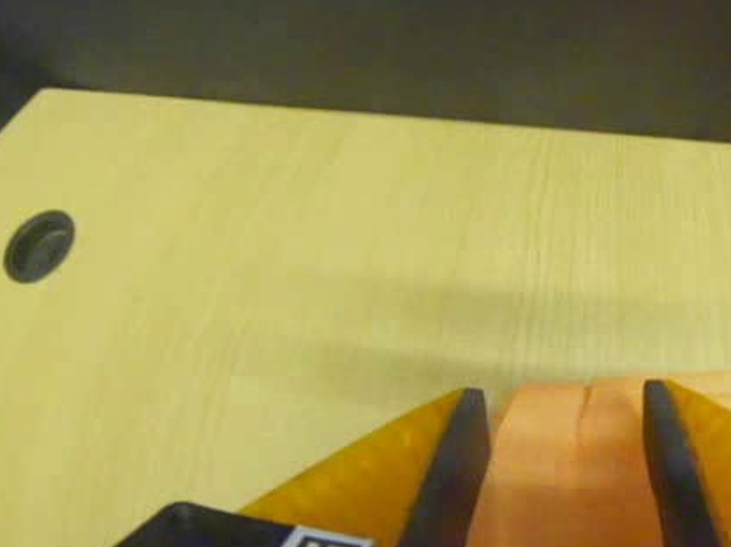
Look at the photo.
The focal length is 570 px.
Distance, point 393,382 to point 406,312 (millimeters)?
Somewhere around 38 millimeters.
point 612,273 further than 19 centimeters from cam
Yes.
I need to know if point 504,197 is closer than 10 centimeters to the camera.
No.
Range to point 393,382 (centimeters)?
22.9 centimeters or so.
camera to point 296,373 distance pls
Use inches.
It's about 9.4 inches away.
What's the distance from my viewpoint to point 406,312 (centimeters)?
The camera is 24.8 centimeters from point 406,312.
